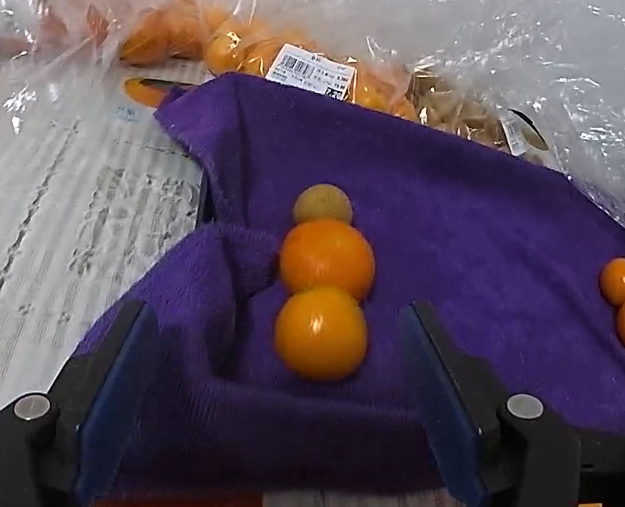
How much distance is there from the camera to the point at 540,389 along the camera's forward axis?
0.715 feet

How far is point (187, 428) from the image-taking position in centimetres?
12.7

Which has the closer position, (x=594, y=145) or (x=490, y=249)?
(x=490, y=249)

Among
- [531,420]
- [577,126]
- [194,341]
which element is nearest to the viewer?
[531,420]

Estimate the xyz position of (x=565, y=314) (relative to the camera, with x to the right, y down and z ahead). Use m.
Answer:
(0.152, 0.041, 0.269)

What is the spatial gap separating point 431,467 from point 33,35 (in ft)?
0.90

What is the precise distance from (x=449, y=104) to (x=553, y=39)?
0.368 ft

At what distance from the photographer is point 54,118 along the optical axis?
0.785ft

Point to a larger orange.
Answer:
(320, 333)

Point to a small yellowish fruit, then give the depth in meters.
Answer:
(323, 204), 0.227 meters

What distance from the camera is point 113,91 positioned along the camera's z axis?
27.9cm

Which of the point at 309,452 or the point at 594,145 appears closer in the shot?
the point at 309,452

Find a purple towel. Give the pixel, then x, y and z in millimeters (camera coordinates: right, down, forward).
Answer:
(448,204), at (88, -30, 312)

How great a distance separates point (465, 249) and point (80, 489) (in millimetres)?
253

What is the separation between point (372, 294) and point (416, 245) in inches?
2.17

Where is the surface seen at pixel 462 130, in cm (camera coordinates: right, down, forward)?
(11.5, -9.0, 35.6)

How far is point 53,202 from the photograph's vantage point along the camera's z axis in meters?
0.20

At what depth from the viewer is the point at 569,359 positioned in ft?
0.79

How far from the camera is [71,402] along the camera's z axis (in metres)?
0.08

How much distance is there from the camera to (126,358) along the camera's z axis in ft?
0.32
